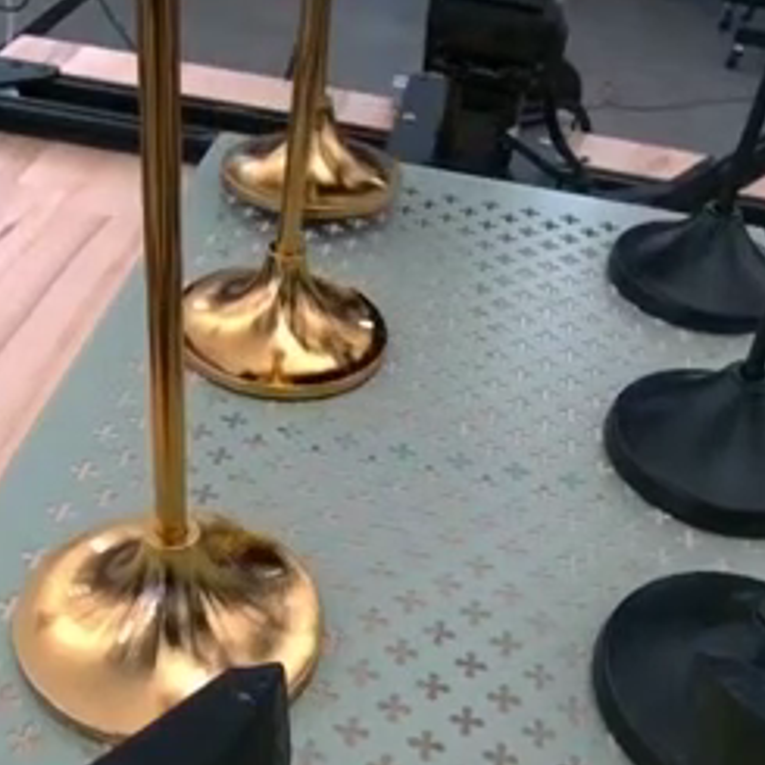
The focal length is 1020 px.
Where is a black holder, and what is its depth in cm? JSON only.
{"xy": [722, 451], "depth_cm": 28.4}
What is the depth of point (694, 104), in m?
3.203
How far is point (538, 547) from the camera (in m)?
0.269
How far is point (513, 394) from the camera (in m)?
0.318
